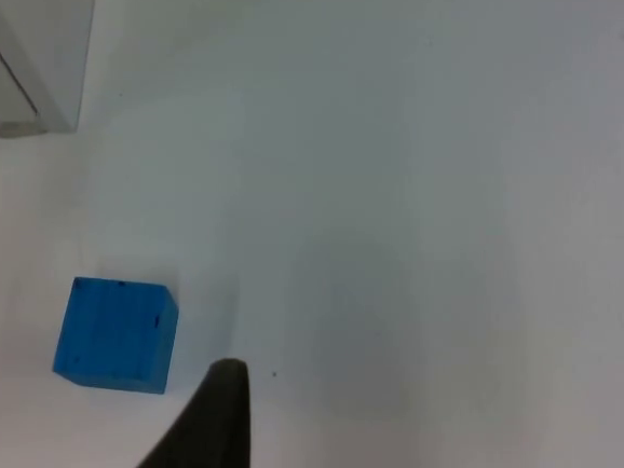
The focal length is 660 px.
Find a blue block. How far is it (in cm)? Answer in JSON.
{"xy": [119, 322], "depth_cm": 34.1}
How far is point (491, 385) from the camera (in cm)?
37.4
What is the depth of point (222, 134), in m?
0.446
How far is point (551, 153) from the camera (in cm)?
43.4
